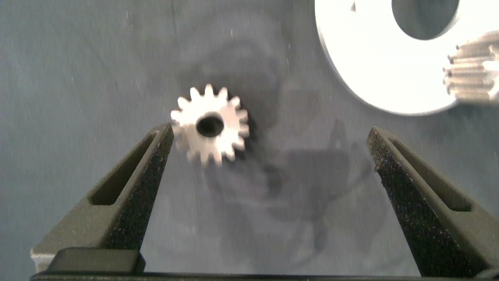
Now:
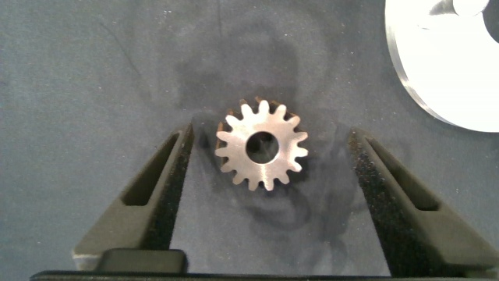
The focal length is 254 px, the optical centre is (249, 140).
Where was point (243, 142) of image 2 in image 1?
[193, 120]
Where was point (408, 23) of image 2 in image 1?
[332, 19]
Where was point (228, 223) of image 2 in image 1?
[191, 196]
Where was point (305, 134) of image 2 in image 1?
[245, 112]
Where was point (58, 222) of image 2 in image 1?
[39, 199]
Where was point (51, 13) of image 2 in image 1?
[27, 15]
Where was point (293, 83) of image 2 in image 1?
[240, 73]
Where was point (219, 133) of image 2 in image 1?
[172, 113]
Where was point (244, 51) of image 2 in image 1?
[196, 45]
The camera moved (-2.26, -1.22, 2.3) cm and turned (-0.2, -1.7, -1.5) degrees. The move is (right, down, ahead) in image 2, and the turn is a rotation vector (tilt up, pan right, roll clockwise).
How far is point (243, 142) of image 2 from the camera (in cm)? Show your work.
In image 1: (193, 120)
Lens distortion: small
With the camera's turn undone = (193, 120) rotated by (0.2, 1.7, 1.5) degrees = (201, 118)
Shift in x = 201 − 243 = -42 px
Pixels from centre = 201 − 249 = -48 px
Depth = (focal length × move right − pixels from centre × move ahead) / shift = (254 × (-2.26) − (-48) × 2.3) / (-42) = (-574.04 − (-110.4)) / (-42) = -463.64 / (-42) = 11.0 cm
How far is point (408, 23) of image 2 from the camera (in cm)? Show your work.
In image 1: (332, 19)
Lens distortion: small
With the camera's turn undone = (332, 19) rotated by (0.2, 1.7, 1.5) degrees = (344, 19)
Shift in x = 344 − 408 = -64 px
Pixels from centre = 344 − 249 = 95 px
Depth = (focal length × move right − pixels from centre × move ahead) / shift = (254 × (-2.26) − 95 × 2.3) / (-64) = (-574.04 − 218.5) / (-64) = -792.54 / (-64) = 12.4 cm
